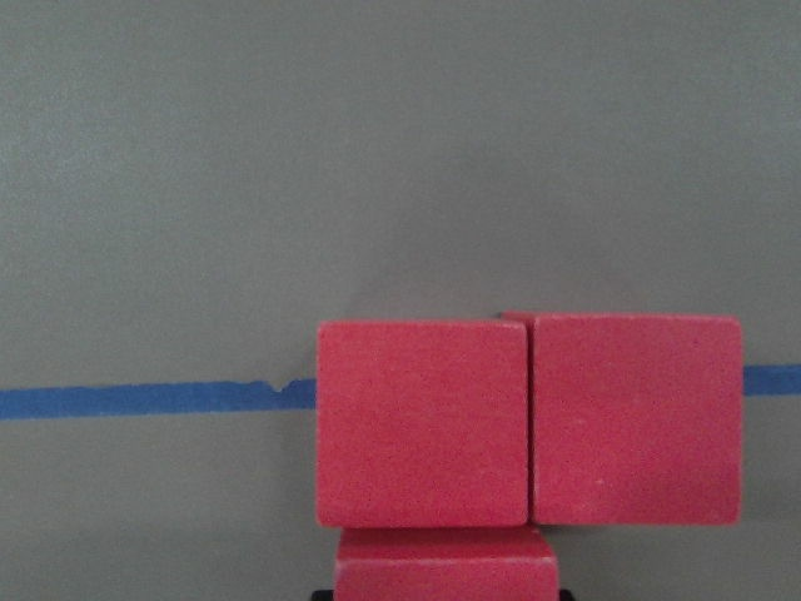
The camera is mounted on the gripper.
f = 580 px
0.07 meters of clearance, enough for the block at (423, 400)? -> yes
